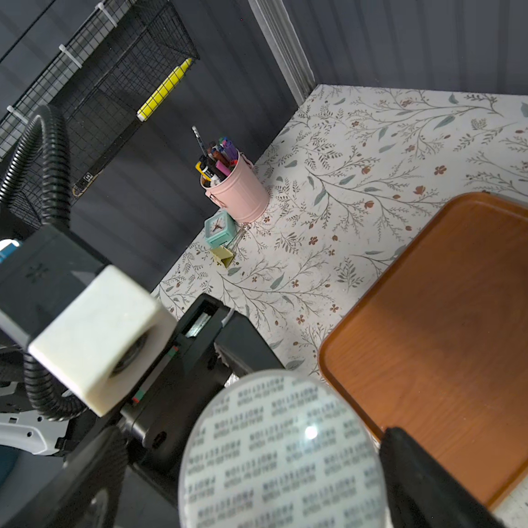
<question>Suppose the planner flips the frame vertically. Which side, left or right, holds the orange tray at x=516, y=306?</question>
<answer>right</answer>
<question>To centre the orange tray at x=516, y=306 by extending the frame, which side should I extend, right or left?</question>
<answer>right</answer>
